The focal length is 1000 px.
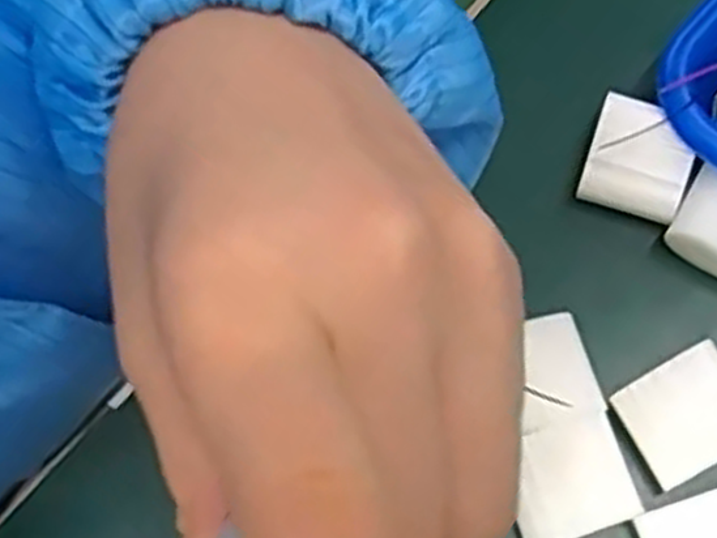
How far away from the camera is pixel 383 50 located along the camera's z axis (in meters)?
0.196

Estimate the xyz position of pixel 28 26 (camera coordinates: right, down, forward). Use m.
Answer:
(-0.064, -0.048, 0.203)

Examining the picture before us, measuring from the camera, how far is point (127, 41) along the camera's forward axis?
185 mm

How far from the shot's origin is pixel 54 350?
247 millimetres

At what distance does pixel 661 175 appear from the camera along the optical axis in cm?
31.4

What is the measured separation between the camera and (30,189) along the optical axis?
0.218 metres

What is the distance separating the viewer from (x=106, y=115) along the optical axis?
19.5 cm

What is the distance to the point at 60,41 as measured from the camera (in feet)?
0.624

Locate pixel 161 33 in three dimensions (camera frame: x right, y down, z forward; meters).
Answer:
(-0.035, -0.043, 0.185)

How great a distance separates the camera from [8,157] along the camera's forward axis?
209 millimetres

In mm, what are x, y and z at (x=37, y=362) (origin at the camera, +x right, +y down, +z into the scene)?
(-75, 22, 244)

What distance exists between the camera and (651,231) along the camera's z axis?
32.6cm
